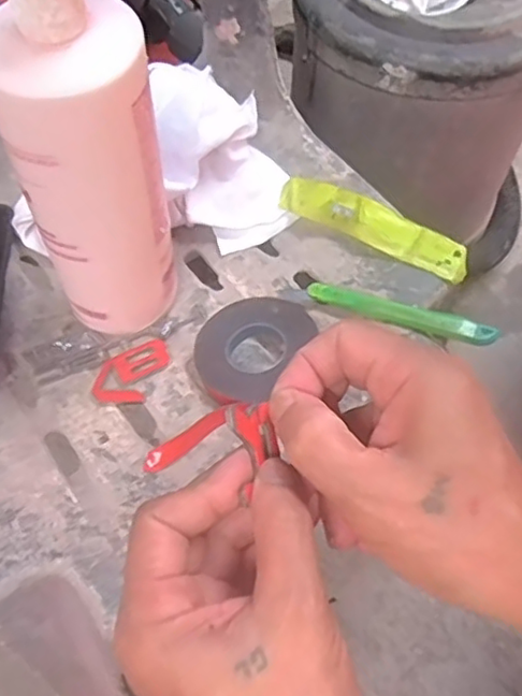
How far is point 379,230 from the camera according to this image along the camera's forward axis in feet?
1.535

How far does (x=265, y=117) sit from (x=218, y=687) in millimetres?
431

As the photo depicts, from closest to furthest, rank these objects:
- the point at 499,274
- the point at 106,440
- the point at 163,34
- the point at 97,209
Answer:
1. the point at 97,209
2. the point at 106,440
3. the point at 163,34
4. the point at 499,274

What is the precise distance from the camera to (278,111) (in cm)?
52.7

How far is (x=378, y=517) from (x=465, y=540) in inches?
1.13

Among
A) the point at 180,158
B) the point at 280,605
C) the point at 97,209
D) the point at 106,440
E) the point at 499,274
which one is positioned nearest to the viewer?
the point at 280,605

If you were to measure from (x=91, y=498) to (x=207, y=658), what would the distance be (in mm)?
187

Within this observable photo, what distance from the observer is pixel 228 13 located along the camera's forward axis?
500 mm

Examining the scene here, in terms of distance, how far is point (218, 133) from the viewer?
47.4 centimetres

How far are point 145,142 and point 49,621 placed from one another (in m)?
0.304

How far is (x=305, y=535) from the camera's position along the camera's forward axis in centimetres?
24.3

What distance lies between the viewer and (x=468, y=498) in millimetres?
229

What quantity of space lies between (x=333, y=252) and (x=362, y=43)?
0.850ft

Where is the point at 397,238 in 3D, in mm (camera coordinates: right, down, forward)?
(95, -76, 466)

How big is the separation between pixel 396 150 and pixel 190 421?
0.434 meters

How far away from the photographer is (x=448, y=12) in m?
0.631

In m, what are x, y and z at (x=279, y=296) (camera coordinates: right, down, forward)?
(0.013, -0.036, 0.471)

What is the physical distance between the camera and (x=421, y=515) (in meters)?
0.229

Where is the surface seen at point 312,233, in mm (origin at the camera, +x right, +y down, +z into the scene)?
(38, -85, 490)

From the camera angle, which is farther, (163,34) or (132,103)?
(163,34)

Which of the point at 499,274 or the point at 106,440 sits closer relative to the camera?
the point at 106,440

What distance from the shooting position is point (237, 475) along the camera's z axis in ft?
0.858

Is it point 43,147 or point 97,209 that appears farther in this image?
point 97,209
